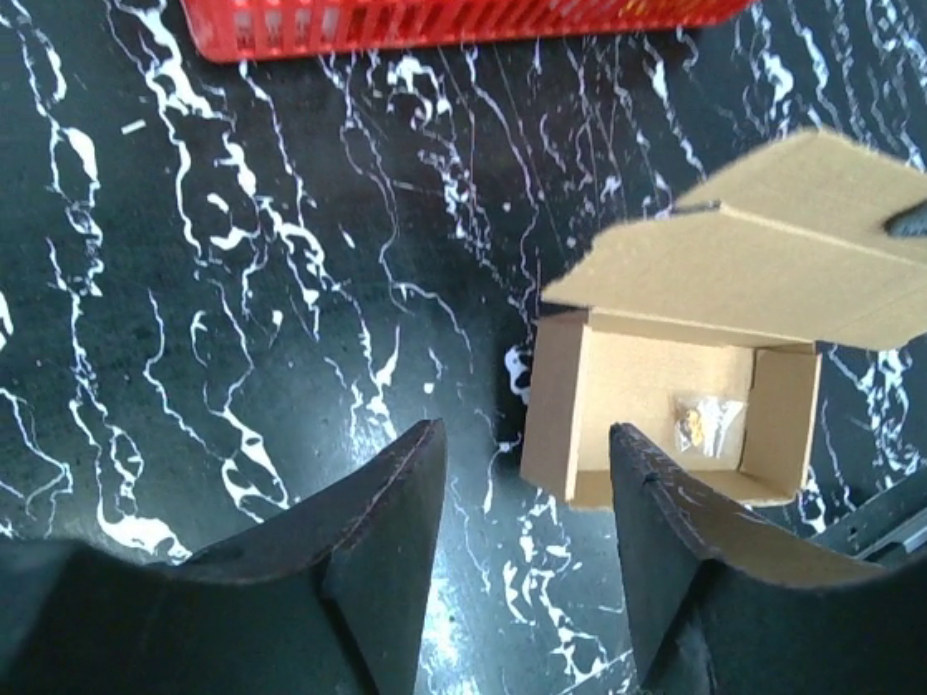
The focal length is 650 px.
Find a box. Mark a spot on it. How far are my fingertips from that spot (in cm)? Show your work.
Where the fingertips would meet: at (524, 430), depth ≈ 14.9 cm
Box: at (713, 299), depth ≈ 31.8 cm
Forward = object depth - fingertip depth = 31.8 - 14.9 = 16.9 cm
Right of the fingertips ≈ 9.1 cm
Down from the fingertips ≈ -4.2 cm
Total distance = √(forward² + right² + down²) = √(16.9² + 9.1² + (-4.2)²) = 19.6 cm
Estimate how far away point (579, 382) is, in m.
0.328
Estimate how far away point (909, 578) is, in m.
0.039
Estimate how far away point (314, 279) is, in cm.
35.6
